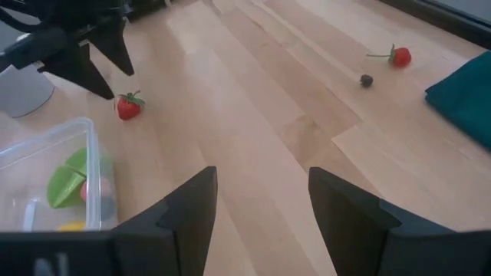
Prompt: How far ahead of the fingertips is the tiny dark berry at (367, 80), measured along the gripper's pointing direction (centimeters)?
Response: 22.7 cm

Prompt: In the image, to point at the tiny dark berry at (367, 80), up or down for the end effector?
Response: Up

Prompt: For alignment with the tiny dark berry at (367, 80), what lateral step should the arm take (centimeters)?
Response: 14.6 cm to the right

